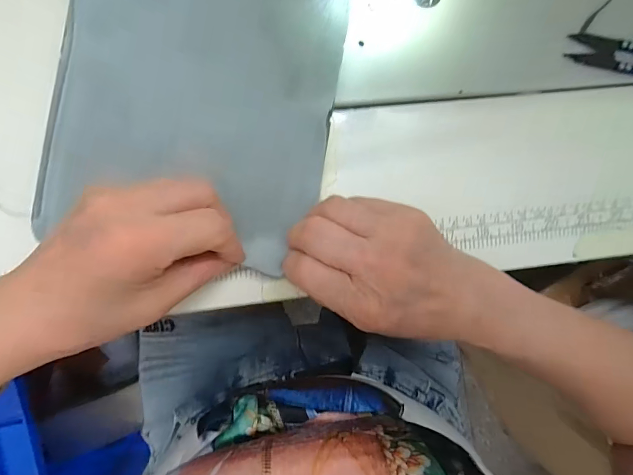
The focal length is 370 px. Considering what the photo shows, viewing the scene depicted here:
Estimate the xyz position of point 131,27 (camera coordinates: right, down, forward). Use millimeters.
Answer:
(-108, -123, 219)

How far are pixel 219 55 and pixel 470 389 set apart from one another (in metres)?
1.169

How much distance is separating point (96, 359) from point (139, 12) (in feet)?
2.780

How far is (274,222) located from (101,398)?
875mm

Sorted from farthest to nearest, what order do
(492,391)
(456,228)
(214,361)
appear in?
(492,391)
(214,361)
(456,228)

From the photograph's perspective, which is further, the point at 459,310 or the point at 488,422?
the point at 488,422

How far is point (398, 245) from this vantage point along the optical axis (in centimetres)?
18.9

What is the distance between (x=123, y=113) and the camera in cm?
22.3

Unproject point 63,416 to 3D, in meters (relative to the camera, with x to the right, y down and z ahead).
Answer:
(-0.556, 0.395, 0.822)

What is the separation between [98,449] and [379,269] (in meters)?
0.975

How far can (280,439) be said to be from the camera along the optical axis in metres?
0.234

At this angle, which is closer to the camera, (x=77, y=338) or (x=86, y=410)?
(x=77, y=338)

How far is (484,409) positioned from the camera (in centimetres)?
108.2

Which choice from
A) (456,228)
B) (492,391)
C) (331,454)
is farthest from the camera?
(492,391)

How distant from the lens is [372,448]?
0.210m

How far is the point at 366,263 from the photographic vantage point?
0.616 feet

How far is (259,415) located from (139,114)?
0.728ft

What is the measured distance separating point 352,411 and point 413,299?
0.148m

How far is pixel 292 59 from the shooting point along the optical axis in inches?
9.07

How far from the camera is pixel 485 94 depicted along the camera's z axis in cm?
25.3

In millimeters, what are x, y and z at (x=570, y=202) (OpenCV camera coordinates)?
(181, -25, 262)

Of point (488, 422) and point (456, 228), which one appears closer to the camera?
point (456, 228)

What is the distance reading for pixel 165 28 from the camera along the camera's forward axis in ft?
0.725
